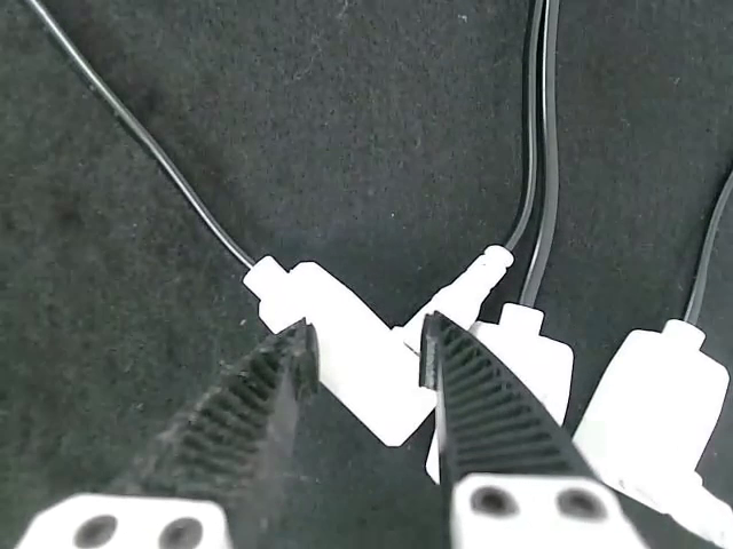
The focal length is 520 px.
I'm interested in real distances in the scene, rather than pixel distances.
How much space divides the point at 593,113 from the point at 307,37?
0.295 feet

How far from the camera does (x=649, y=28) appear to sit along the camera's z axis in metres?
0.16

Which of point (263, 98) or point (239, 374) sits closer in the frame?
point (239, 374)

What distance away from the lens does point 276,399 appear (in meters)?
0.10

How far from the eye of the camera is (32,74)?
0.13 meters

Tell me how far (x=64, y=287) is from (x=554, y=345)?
130mm

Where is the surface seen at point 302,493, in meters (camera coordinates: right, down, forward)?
(-0.016, 0.063, 0.146)

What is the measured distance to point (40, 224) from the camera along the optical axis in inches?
5.18

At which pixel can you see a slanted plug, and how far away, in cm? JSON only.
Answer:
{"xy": [345, 349], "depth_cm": 12.9}

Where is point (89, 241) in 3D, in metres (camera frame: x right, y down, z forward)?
(-0.069, -0.006, 0.134)

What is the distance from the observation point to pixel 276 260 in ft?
0.47

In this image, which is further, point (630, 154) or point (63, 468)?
point (630, 154)

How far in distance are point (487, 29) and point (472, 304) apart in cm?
8.2

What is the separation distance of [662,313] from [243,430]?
14.0 cm

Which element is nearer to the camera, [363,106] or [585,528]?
[585,528]

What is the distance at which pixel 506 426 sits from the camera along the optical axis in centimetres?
9.4

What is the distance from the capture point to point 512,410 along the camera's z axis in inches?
3.82

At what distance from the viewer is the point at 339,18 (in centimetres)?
14.6

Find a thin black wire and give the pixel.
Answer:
[149,149]
